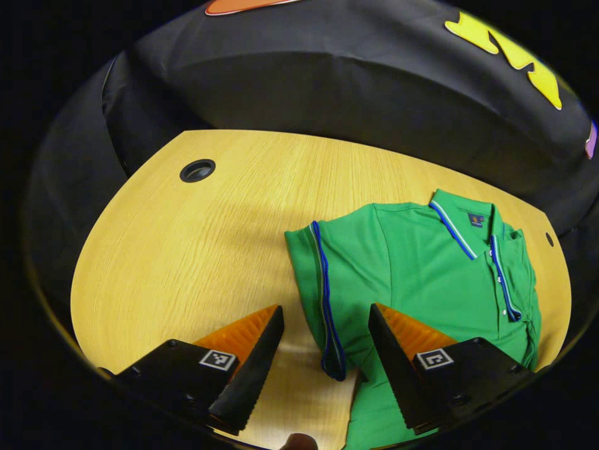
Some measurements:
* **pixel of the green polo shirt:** [432, 269]
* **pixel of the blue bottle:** no blue bottle in view
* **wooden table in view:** true
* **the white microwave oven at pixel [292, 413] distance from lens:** not in this picture
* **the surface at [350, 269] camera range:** 167 mm
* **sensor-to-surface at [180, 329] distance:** 123 mm
